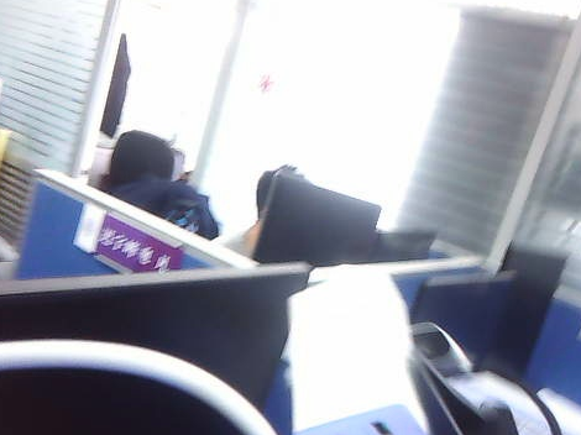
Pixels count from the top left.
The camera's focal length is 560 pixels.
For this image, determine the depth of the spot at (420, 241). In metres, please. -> Approx. 1.8 metres
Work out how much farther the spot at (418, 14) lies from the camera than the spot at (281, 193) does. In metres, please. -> Approx. 0.8 metres
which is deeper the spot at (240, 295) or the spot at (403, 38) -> The spot at (403, 38)
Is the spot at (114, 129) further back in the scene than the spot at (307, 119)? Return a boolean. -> True
